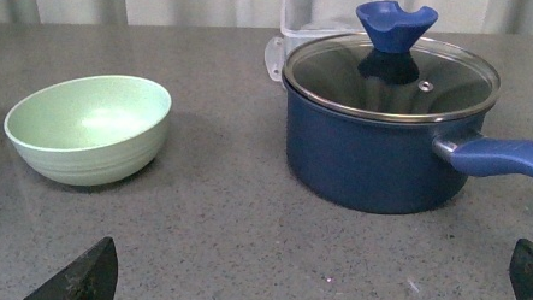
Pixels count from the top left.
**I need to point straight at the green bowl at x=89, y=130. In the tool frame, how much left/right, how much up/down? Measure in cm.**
17.6 left; 14.8 down

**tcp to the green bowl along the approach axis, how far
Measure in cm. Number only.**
32.3

